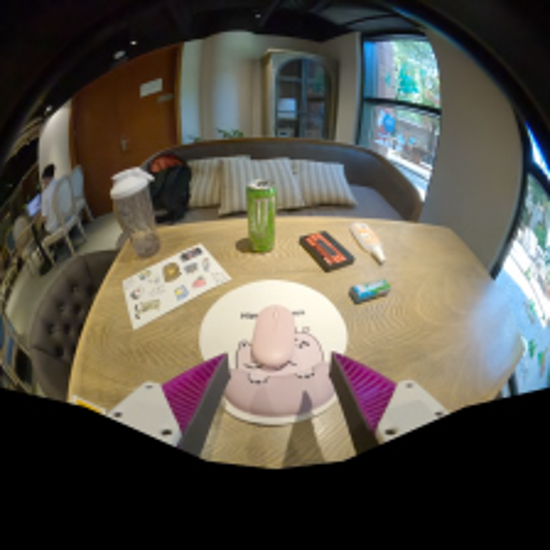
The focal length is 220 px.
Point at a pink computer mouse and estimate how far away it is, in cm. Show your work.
Location: (273, 330)
Endpoints: (254, 336), (293, 336)
Apparent span = 293 - 254 = 39 px
Physical span ≈ 5.8 cm
Depth = focal length * physical span / apparent span = 220 * 5.8 / 39 = 32.7 cm
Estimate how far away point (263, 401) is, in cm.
23.1
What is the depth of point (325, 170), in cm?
119.5
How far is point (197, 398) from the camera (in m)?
0.091
